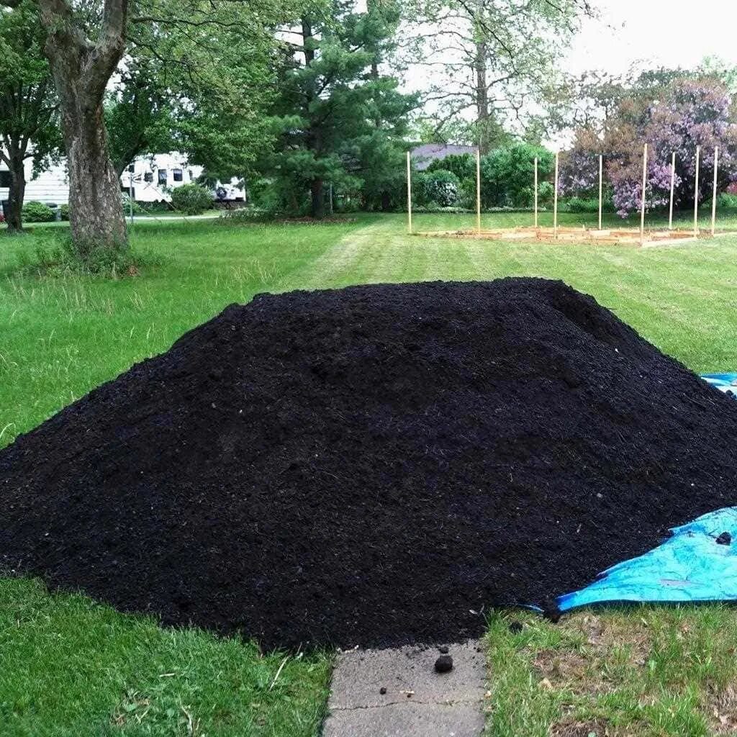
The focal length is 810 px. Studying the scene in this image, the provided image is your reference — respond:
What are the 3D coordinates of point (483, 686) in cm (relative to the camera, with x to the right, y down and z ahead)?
(32, 90, 228)

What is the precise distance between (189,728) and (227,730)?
10cm

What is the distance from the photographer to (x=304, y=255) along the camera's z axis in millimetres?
14180

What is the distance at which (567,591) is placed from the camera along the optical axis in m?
2.72

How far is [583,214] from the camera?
25547 mm

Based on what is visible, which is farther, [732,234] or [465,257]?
[732,234]

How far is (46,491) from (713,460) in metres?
2.90

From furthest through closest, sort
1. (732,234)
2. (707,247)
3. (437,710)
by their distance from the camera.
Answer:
(732,234), (707,247), (437,710)

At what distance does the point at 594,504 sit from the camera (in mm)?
3152

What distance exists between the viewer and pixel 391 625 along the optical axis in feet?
8.38

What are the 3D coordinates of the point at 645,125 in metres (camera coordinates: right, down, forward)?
(7.61, -6.66, 22.14)

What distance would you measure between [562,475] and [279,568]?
1217mm

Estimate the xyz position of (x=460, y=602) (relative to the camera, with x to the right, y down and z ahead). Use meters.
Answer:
(0.30, 0.76, 2.64)

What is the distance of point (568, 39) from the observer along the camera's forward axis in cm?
2514

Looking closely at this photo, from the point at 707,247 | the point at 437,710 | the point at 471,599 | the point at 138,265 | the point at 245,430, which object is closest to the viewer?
the point at 437,710

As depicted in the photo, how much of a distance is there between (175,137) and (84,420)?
59.7 feet

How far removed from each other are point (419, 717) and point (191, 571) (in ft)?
3.22

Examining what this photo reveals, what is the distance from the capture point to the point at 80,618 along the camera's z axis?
2652 mm

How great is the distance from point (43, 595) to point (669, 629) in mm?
2079

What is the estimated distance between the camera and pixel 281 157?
2302 centimetres

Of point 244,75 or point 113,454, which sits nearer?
point 113,454

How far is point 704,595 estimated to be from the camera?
2.68 m
